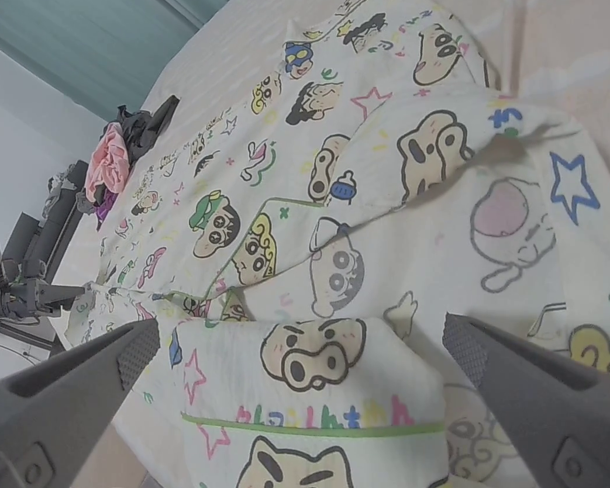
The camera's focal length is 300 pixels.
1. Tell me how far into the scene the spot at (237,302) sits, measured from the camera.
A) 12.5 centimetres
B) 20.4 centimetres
B
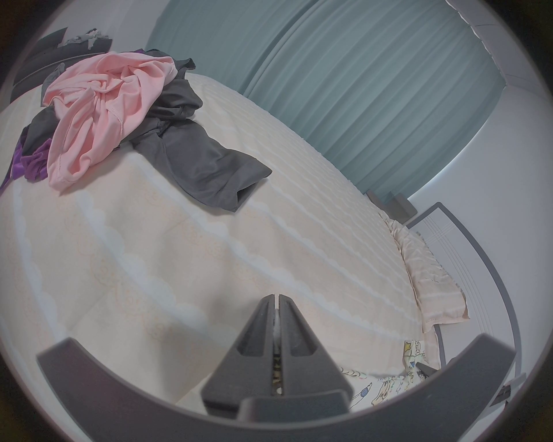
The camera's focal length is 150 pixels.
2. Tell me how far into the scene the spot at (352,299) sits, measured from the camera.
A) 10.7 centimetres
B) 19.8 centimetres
B
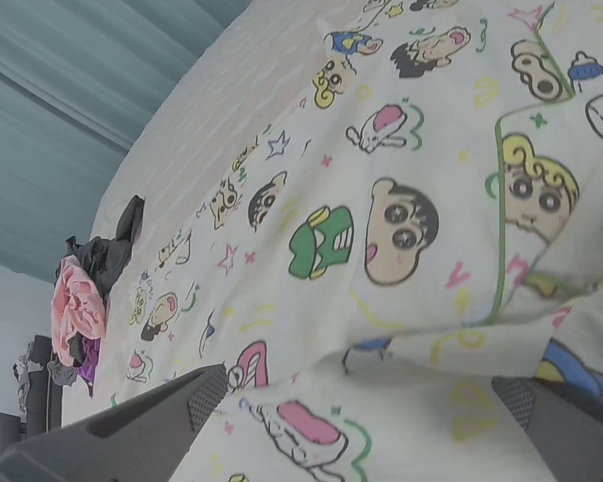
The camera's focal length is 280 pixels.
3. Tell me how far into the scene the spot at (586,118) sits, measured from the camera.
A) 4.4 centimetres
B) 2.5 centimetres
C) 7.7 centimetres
C
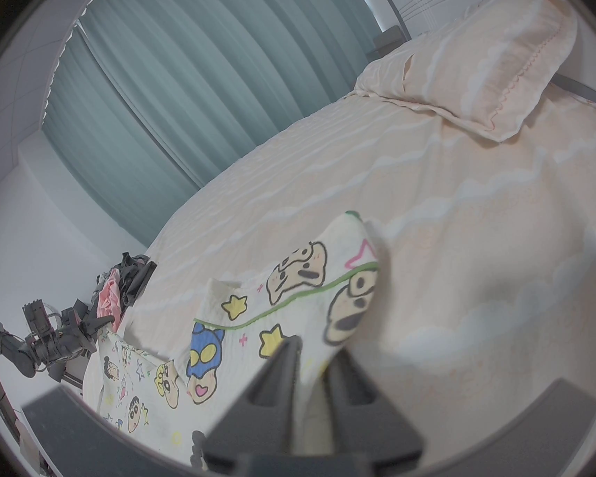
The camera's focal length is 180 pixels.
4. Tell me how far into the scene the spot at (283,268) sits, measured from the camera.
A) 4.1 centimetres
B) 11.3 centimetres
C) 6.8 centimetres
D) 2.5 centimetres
B
